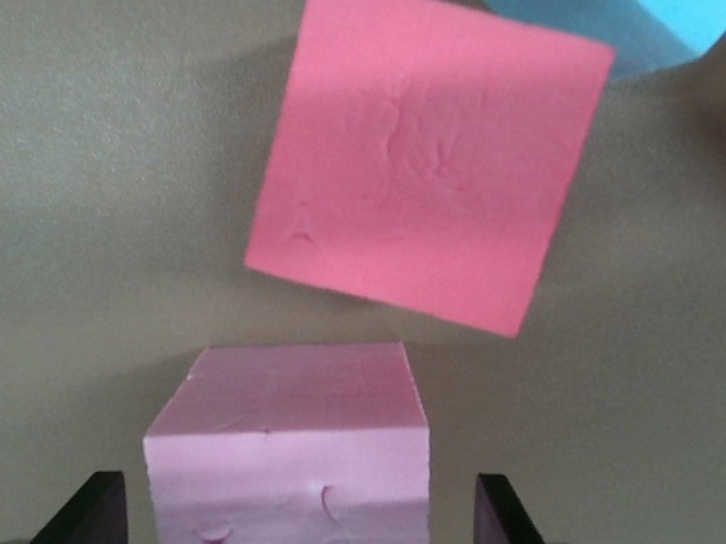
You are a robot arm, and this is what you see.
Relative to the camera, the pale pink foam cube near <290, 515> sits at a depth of 13.3 centimetres.
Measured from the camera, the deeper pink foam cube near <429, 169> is 11.8 centimetres away.
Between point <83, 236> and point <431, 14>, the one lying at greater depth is point <83, 236>.
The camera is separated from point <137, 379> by 18.8 centimetres.
